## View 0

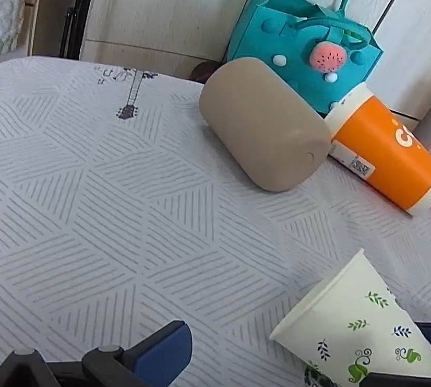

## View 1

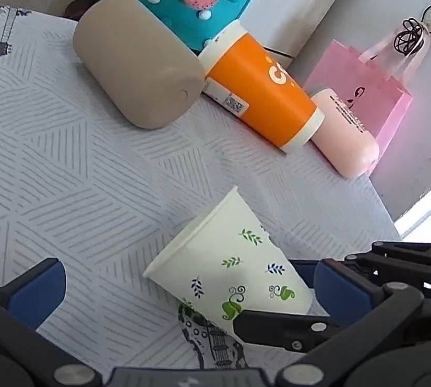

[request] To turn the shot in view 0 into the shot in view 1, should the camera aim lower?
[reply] yes
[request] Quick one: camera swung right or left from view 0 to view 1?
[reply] right
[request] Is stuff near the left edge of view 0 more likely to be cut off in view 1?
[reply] yes
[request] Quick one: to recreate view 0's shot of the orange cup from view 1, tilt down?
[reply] no
